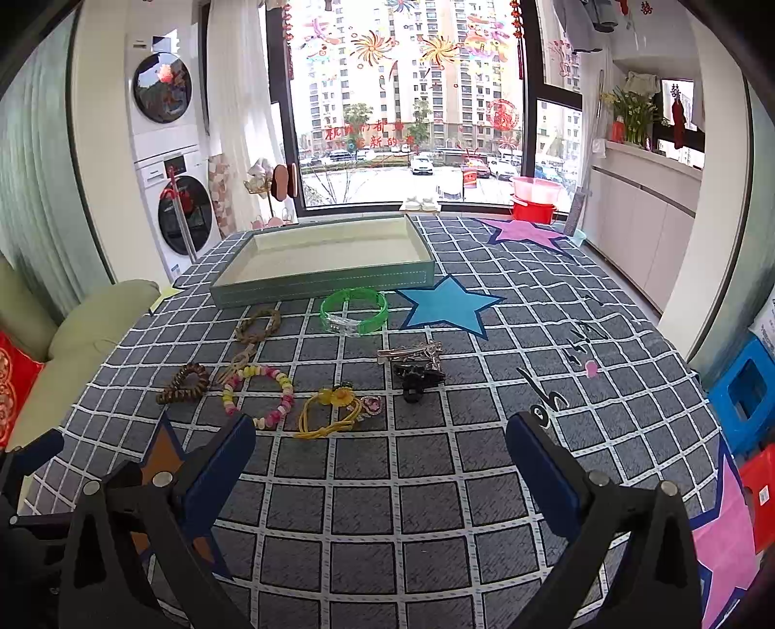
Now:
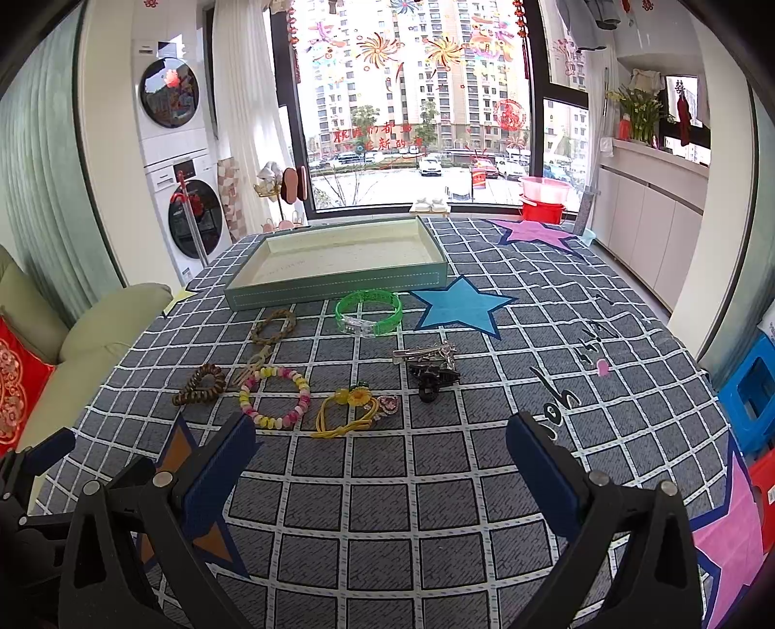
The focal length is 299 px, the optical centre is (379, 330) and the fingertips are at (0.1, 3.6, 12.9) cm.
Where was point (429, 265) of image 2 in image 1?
[416, 264]
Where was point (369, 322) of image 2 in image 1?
[354, 321]
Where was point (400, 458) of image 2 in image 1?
[383, 460]
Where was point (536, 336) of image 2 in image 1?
[524, 337]
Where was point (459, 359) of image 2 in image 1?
[445, 359]
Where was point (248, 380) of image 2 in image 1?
[231, 379]
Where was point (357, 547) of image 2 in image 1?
[339, 550]
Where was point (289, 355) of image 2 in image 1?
[273, 354]
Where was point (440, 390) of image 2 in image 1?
[425, 391]
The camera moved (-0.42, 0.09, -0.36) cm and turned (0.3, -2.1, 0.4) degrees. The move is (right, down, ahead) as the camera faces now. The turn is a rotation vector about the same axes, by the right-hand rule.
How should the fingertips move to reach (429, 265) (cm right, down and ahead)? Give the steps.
In image 1: (416, 264)
Lens distortion: small
With the camera's turn undone = (416, 264) rotated by (-0.3, 2.1, -0.4) degrees = (427, 265)
Disparity in x = 427 - 429 = -2 px, too small to triangulate
Depth by eye ≈ 34.6 cm
Right of the camera ≈ 6.0 cm
Down from the camera ≈ -7.8 cm
Offset = (right, down, depth) - fingertips = (6.0, -7.8, 34.6) - (0.1, 3.6, 12.9) = (5.9, -11.4, 21.7) cm
Between the fingers? no
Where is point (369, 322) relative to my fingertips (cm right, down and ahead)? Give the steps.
In image 1: (354, 321)
Lens distortion: small
With the camera's turn undone = (354, 321) rotated by (-0.3, 2.1, -0.4) degrees = (365, 323)
Disparity in x = 365 - 369 = -4 px, too small to triangulate
Depth by eye ≈ 29.8 cm
Right of the camera = (x - centre x) · depth / focal length = (369 - 379) · 29.8 / 299 = -1.0 cm
Down from the camera = (y - centre y) · depth / focal length = (322 - 330) · 29.8 / 299 = -0.8 cm
Offset = (right, down, depth) - fingertips = (-1.0, -0.8, 29.8) - (0.1, 3.6, 12.9) = (-1.1, -4.4, 16.9) cm
Between the fingers? no
